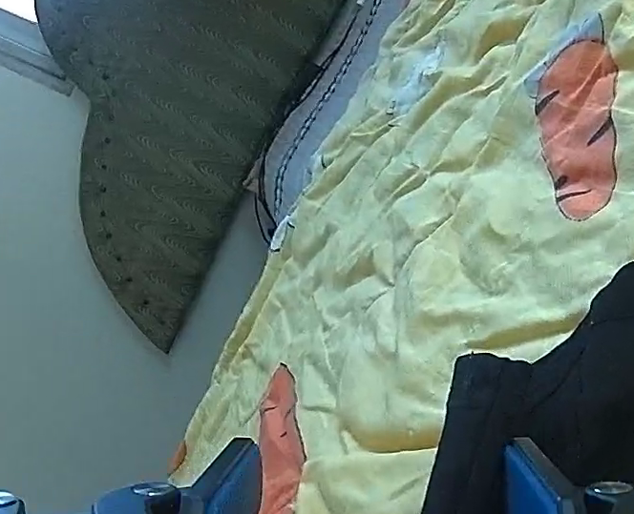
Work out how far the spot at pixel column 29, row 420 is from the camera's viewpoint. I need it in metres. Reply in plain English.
In this image, the depth of the spot at pixel column 29, row 420 is roughly 1.520 metres.
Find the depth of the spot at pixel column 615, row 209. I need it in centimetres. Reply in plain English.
The distance from the camera to the spot at pixel column 615, row 209 is 21.6 centimetres.
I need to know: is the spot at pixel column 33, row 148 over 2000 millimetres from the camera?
No
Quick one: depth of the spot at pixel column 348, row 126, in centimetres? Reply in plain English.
From the viewpoint of this photo, the spot at pixel column 348, row 126 is 63.0 centimetres away.
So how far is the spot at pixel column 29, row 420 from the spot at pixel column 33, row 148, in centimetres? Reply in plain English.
The spot at pixel column 29, row 420 and the spot at pixel column 33, row 148 sit about 61.3 centimetres from each other.
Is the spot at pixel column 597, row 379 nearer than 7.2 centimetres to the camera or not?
No
